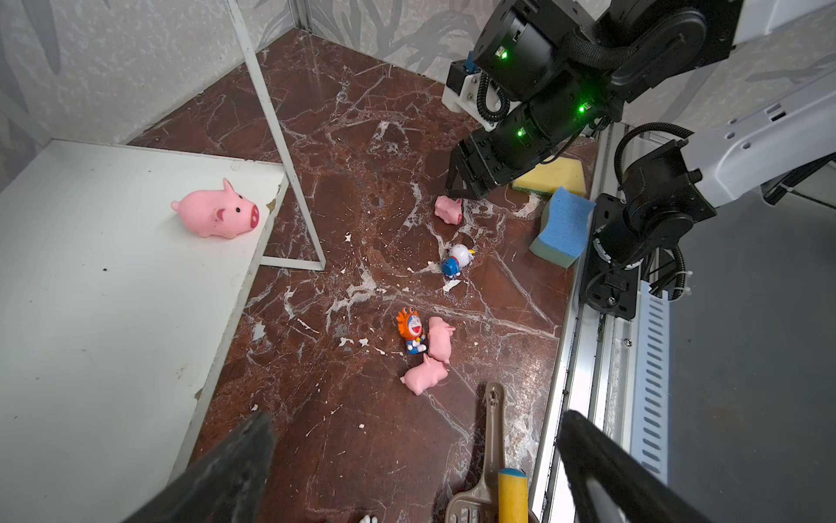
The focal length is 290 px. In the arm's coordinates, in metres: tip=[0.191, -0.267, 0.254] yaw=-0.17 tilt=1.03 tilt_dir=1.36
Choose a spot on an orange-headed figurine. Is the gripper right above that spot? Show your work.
Orange-headed figurine: at (410, 327)
Spot straight below the gripper: (397, 449)
Error right in the image ≈ 0.011 m
Error up in the image ≈ 0.112 m
Image right, in the arm's axes = (cos(yaw), sin(yaw)) = (cos(-0.17), sin(-0.17)) = (0.986, -0.169)
Image up, in the arm's axes = (-sin(yaw), cos(yaw)) = (0.169, 0.986)
Move = error right × image right + error up × image up = 0.011 × (0.986, -0.169) + 0.112 × (0.169, 0.986) = (0.030, 0.109) m
New position = tip + move = (0.191, -0.267) + (0.030, 0.109) = (0.221, -0.158) m
Distance to move = √(0.030² + 0.109²) = 0.113 m
Lined up (within 0.02 m)? 0.113 ≥ 0.02, so no
